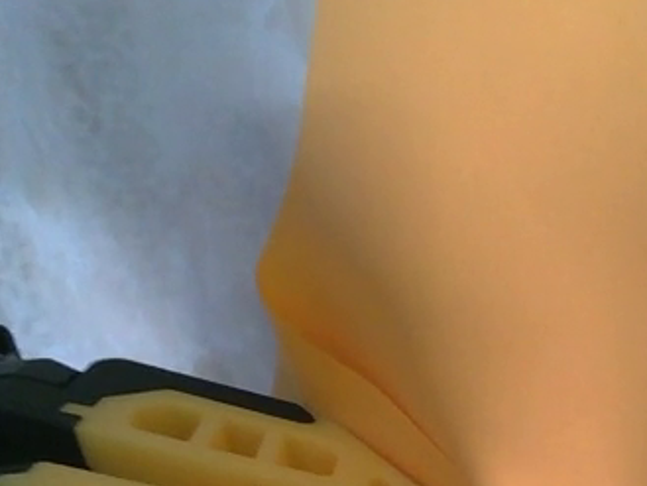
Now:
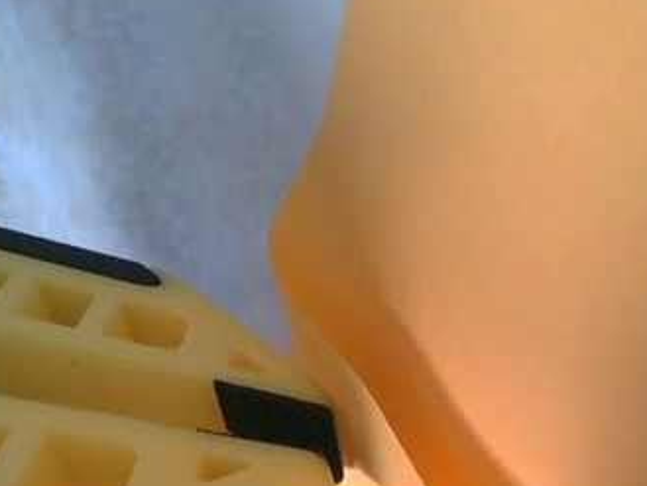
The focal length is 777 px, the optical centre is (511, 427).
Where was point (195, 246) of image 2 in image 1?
[199, 284]
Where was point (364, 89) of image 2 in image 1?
[318, 144]
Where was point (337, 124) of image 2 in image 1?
[300, 173]
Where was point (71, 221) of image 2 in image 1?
[96, 280]
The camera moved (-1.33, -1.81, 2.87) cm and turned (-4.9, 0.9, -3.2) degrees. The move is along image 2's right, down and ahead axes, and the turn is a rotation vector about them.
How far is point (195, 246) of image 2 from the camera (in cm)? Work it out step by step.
Match in image 1: (199, 284)
Lens distortion: small
Without the rotation = (199, 284) rotated by (4.9, -0.9, 3.2) degrees = (189, 195)
Shift in y = 195 - 246 = -51 px
Pixels from centre = 195 - 427 = -232 px
Depth = (focal length * move down - pixels from centre * move ahead) / shift = (777 * (-1.81) - (-232) * 2.87) / (-51) = (-1406.37 - (-665.84)) / (-51) = -740.53 / (-51) = 14.5 cm
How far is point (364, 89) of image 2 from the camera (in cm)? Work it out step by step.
Match in image 1: (318, 144)
Lens distortion: small
Without the rotation = (318, 144) rotated by (4.9, -0.9, 3.2) degrees = (316, 54)
Shift in x = 316 - 364 = -48 px
Pixels from centre = 316 - 511 = -195 px
Depth = (focal length * move right - pixels from centre * move ahead) / shift = (777 * (-1.33) - (-195) * 2.87) / (-48) = (-1033.41 - (-559.65)) / (-48) = -473.76 / (-48) = 9.9 cm
